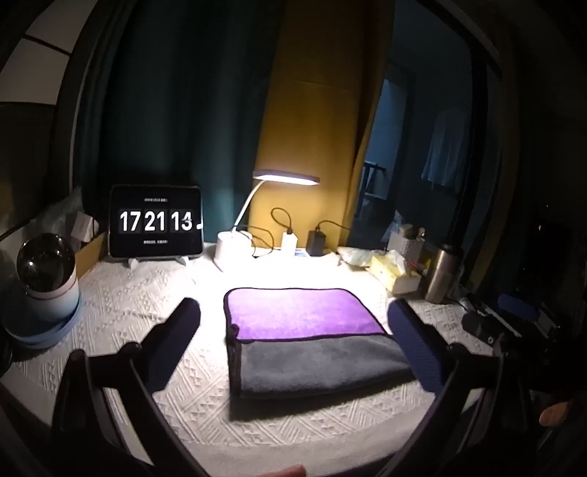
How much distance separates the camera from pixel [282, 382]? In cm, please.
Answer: 24.6
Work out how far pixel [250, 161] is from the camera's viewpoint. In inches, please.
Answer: 22.6
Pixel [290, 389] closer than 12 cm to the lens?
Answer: no
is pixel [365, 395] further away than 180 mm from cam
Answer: yes
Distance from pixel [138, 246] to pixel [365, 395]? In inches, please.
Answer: 21.9
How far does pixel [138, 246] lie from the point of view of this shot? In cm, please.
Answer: 44.8
